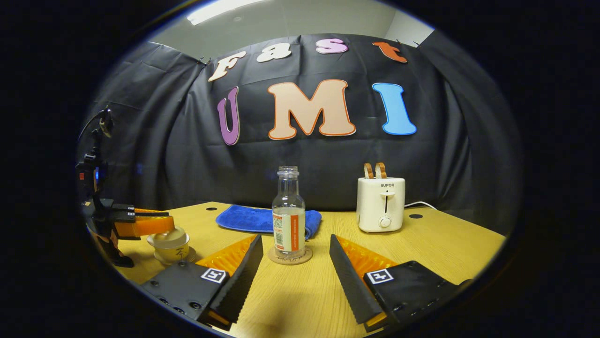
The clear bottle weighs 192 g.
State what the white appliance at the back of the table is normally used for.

Toasting bread

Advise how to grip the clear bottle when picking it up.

Grip it gently but firmly around the body, keeping it upright so it doesn't slip or tip.

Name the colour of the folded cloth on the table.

Blue

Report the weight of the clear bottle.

192 g

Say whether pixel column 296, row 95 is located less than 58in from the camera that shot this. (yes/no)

Yes.

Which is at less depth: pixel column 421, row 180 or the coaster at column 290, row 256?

The coaster at column 290, row 256.

